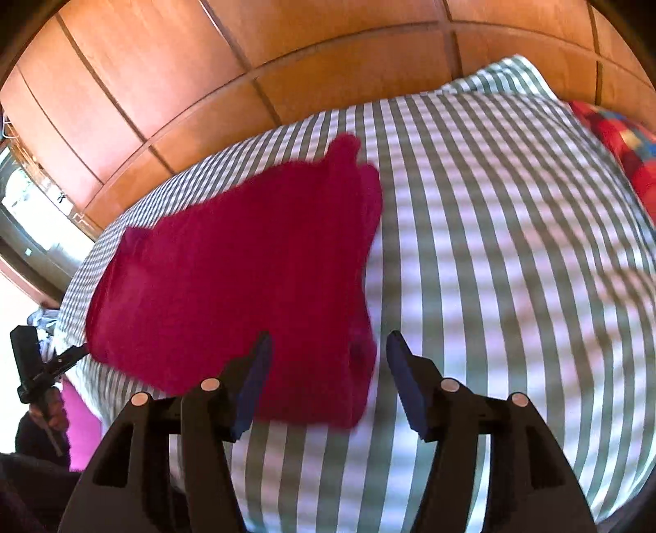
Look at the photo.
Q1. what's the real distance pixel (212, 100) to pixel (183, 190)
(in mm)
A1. About 223 millimetres.

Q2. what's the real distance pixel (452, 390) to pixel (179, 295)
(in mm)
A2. About 273 millimetres.

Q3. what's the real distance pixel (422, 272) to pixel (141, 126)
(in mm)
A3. About 791 millimetres.

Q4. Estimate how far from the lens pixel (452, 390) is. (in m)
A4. About 0.071 metres.

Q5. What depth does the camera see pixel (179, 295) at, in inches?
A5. About 9.8 inches.

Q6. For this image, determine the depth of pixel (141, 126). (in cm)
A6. About 47.5 centimetres.

